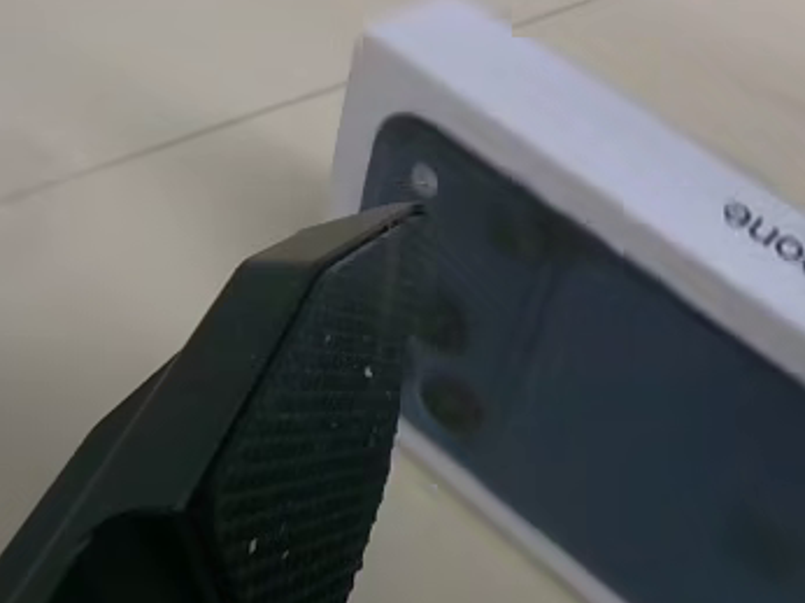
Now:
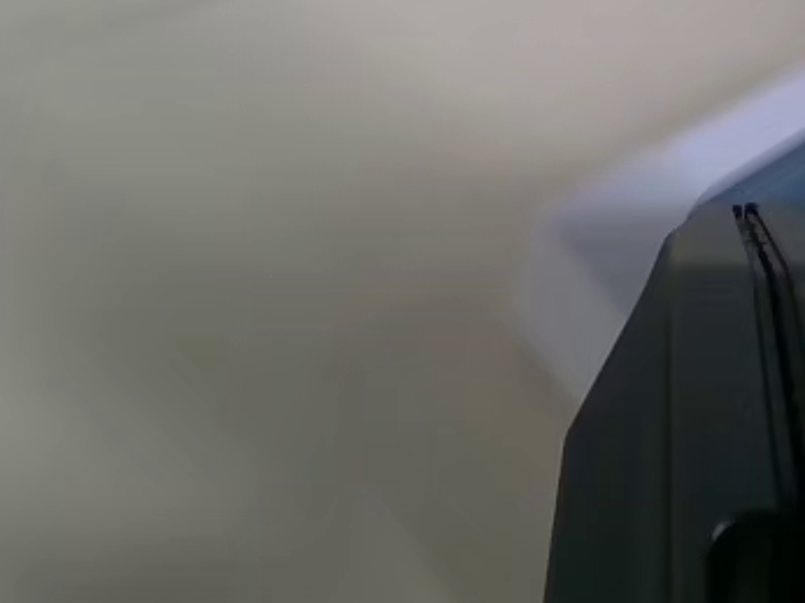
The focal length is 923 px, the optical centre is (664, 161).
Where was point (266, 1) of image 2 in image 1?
[246, 138]
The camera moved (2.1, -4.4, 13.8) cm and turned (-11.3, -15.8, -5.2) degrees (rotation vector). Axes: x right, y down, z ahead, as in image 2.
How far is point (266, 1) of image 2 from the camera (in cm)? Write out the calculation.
In image 1: (246, 138)
Lens distortion: small
Corrected for the turn = (246, 138) rotated by (11.3, 15.8, 5.2) degrees = (530, -64)
Parallax in x = 530 − 266 = 264 px
Pixels from centre = 530 − 664 = -134 px
Depth = (focal length × move right − pixels from centre × move ahead) / parallax = (923 × 2.1 − (-134) × 13.8) / 264 = (1938.3 − (-1849.2)) / 264 = 3787.5 / 264 = 14.3 cm
